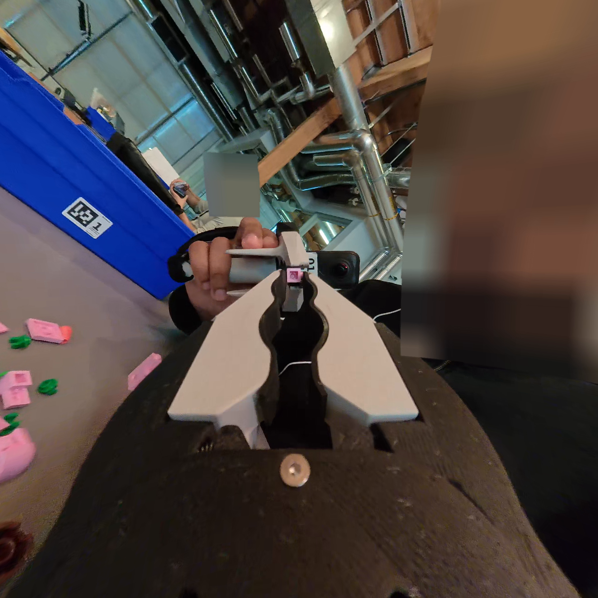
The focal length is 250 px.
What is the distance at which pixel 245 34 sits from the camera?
3.396m

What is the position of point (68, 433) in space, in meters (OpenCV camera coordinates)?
(-0.119, 0.070, 0.130)

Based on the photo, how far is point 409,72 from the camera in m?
2.182

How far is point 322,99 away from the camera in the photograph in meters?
3.088

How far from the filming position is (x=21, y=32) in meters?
4.065

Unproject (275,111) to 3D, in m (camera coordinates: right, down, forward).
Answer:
(-0.327, -2.643, 3.533)

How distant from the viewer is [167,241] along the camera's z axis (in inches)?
13.58

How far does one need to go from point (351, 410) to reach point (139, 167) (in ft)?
5.493

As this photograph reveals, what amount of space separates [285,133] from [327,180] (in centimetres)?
98.1

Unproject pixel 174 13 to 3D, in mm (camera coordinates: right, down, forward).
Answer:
(-1822, -4166, 3665)

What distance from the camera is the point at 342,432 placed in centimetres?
7.4

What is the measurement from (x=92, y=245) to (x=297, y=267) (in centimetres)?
31.2

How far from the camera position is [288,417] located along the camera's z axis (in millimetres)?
323

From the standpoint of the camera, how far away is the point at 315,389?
0.346 meters

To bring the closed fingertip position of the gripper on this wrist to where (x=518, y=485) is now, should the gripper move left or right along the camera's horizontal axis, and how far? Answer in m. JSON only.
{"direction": "right", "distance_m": 0.183}

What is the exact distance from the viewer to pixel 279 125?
357.1 cm

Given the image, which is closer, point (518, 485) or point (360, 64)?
point (518, 485)

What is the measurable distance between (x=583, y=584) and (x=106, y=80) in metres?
7.330

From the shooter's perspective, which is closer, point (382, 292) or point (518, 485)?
point (518, 485)

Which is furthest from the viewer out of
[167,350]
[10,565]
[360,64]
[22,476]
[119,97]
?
[119,97]

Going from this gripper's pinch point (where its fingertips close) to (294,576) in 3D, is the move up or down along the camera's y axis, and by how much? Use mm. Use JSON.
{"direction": "down", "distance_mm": 57}

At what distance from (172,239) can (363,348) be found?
0.342m

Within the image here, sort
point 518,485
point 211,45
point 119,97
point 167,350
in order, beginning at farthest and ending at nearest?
point 119,97
point 211,45
point 167,350
point 518,485

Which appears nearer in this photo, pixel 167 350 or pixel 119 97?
pixel 167 350

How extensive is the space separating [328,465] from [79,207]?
0.387 m

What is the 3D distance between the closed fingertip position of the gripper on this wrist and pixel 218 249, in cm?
10.8

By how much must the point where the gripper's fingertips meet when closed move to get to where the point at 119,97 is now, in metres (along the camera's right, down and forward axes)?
(-3.500, -3.904, 4.730)
